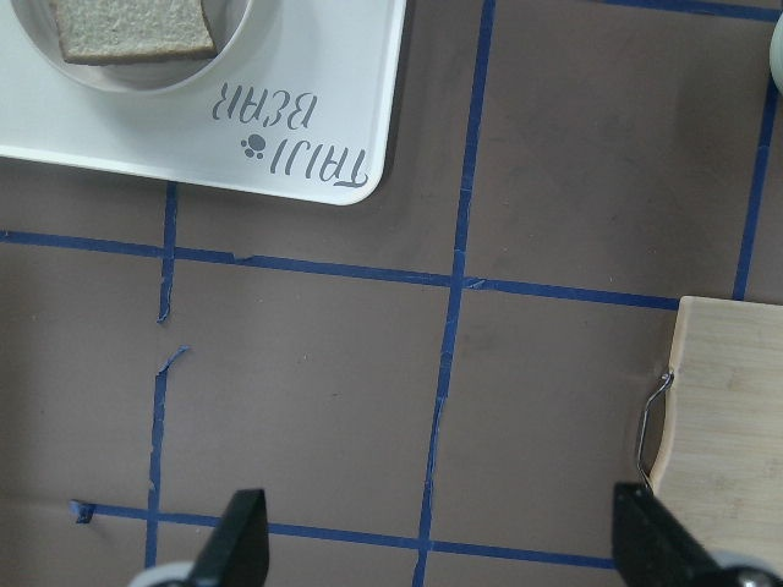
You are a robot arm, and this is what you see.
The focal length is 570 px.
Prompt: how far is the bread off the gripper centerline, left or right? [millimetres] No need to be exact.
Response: 231 millimeters left

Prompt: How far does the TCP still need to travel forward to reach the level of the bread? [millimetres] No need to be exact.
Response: About 289 millimeters

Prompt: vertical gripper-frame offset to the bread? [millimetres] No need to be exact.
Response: 224 millimeters up

